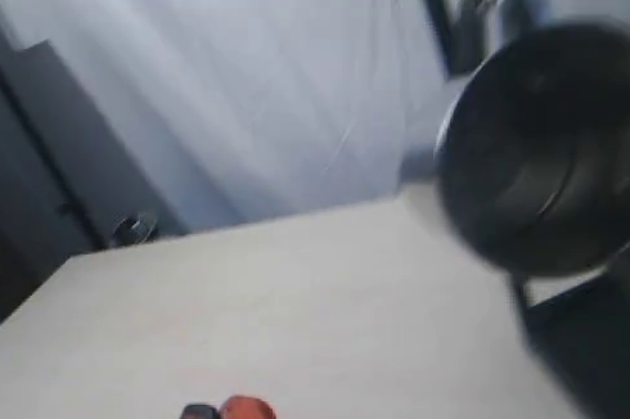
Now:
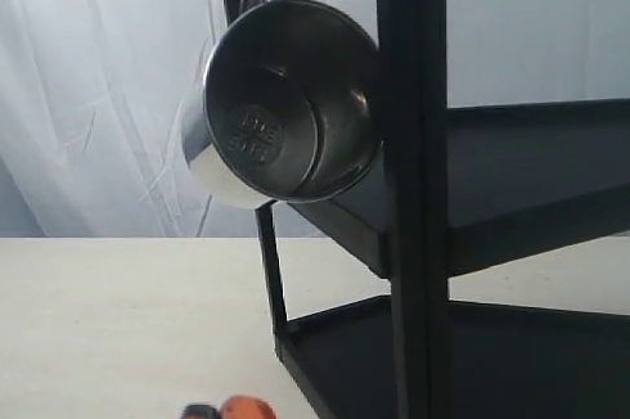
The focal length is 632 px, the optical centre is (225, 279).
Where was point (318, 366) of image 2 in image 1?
[583, 358]
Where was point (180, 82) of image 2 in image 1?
[353, 35]
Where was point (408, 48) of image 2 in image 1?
out of view
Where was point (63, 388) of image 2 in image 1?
[305, 398]
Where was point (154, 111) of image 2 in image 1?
[330, 71]
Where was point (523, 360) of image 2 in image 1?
out of view
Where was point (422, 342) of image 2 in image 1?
out of view
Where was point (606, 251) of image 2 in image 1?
out of view
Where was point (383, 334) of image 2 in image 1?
out of view
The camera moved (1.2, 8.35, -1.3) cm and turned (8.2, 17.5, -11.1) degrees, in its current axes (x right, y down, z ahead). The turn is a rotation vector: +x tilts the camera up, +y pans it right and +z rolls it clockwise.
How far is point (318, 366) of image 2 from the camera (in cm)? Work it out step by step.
Same point in image 1: (583, 358)
Lens distortion: small
Corrected for the turn = (583, 358) rotated by (-8.2, -17.5, 11.1) degrees = (340, 484)
Disparity in y = 484 - 366 = 118 px
Pixels from centre = 484 - 279 = 205 px
Depth = (focal length · move down - pixels from centre · move ahead) / disparity = (632 · 8.35 - 205 · (-1.3)) / 118 = (5277.2 - (-266.5)) / 118 = 5543.7 / 118 = 47.0 cm
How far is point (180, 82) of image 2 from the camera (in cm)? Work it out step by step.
Same point in image 1: (353, 35)
Lens distortion: small
Corrected for the turn = (353, 35) rotated by (-8.2, -17.5, 11.1) degrees = (191, 147)
Disparity in y = 147 - 82 = 65 px
Pixels from centre = 147 - 279 = -132 px
Depth = (focal length · move down - pixels from centre · move ahead) / disparity = (632 · 8.35 - (-132) · (-1.3)) / 65 = (5277.2 - 171.6) / 65 = 5105.6 / 65 = 78.5 cm
